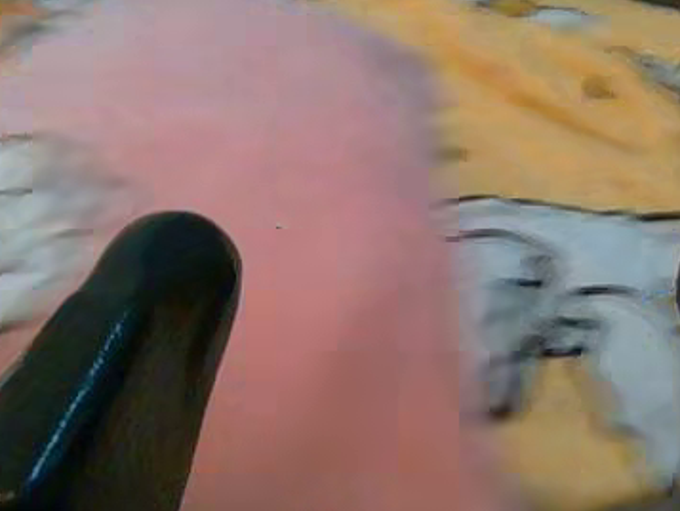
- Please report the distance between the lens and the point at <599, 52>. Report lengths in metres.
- About 0.638 m.
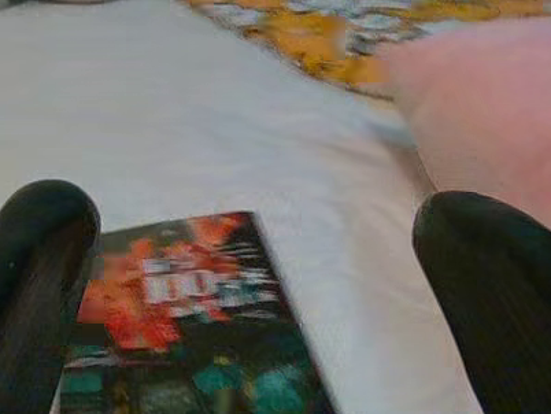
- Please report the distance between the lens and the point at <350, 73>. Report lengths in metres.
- About 0.719 m.
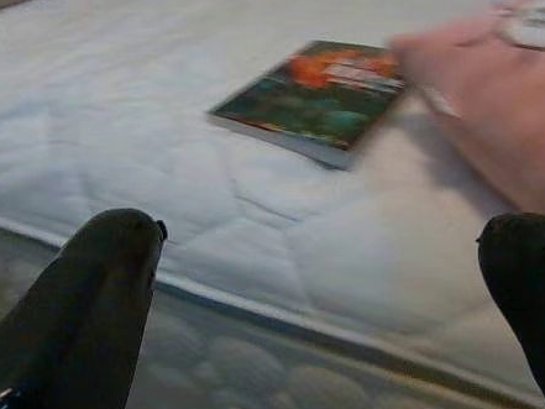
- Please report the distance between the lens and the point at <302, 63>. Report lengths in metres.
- About 0.497 m.
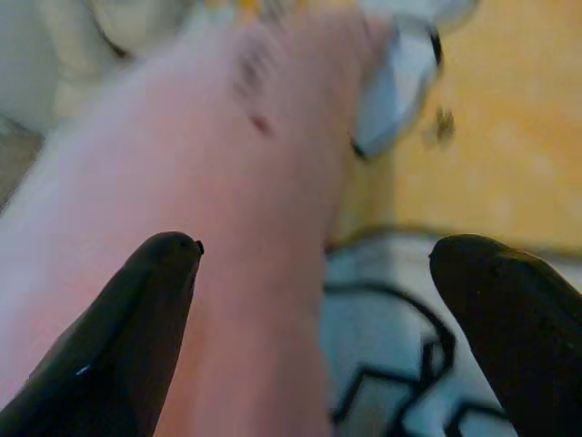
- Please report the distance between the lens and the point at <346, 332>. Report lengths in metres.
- About 0.185 m.
